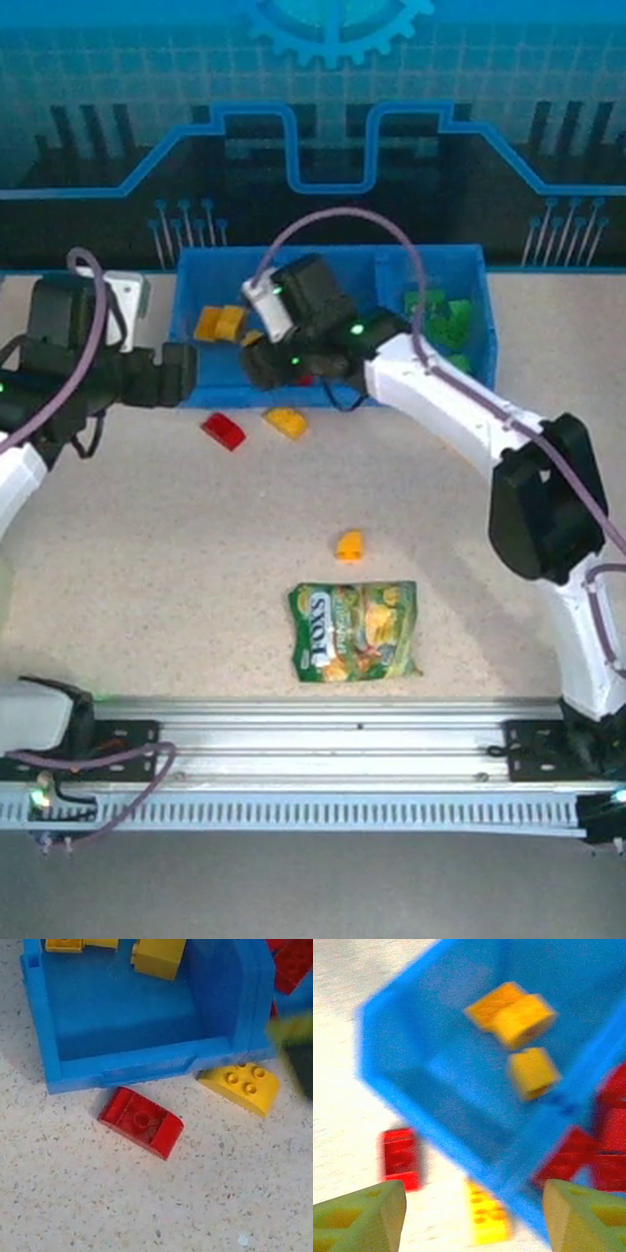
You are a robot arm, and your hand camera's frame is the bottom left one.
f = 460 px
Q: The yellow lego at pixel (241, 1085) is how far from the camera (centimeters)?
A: 37.2 cm
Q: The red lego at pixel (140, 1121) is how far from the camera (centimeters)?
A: 36.0 cm
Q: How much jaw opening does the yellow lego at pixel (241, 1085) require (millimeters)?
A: 35 mm
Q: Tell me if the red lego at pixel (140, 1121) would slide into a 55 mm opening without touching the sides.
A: Yep
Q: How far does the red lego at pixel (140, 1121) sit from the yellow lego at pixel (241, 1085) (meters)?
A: 0.087 m
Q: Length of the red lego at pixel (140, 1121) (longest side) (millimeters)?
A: 61 mm
